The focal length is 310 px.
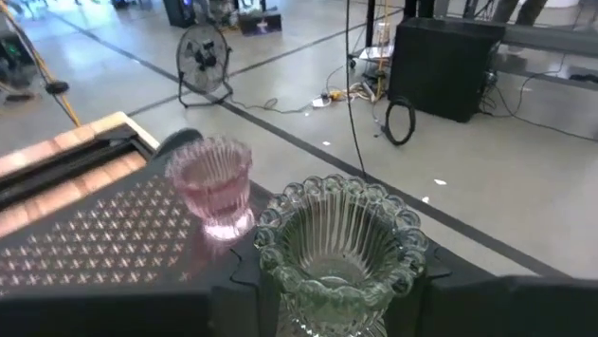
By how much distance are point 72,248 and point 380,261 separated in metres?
0.23

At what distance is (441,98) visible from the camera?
2127 millimetres

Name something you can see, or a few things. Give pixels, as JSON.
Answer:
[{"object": "ribbed pink glass cup", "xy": [213, 185]}]

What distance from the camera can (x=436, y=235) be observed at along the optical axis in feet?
4.64

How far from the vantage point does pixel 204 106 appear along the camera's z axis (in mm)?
2567

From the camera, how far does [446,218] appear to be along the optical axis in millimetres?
1482

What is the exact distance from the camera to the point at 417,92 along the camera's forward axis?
2.22m

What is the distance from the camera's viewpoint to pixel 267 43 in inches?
146.67

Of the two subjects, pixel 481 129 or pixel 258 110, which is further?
pixel 258 110

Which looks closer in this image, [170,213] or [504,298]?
[504,298]

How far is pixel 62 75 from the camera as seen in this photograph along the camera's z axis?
3.30 m

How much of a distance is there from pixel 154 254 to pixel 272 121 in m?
2.15

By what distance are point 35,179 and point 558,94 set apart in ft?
9.91

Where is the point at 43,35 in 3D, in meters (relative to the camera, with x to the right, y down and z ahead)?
(-3.901, -2.024, 4.605)

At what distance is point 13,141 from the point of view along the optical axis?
7.542 feet

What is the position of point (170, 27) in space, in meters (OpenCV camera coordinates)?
(-1.932, -2.117, 4.565)

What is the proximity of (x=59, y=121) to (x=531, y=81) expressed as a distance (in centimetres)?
384.7

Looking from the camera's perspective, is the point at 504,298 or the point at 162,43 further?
the point at 162,43
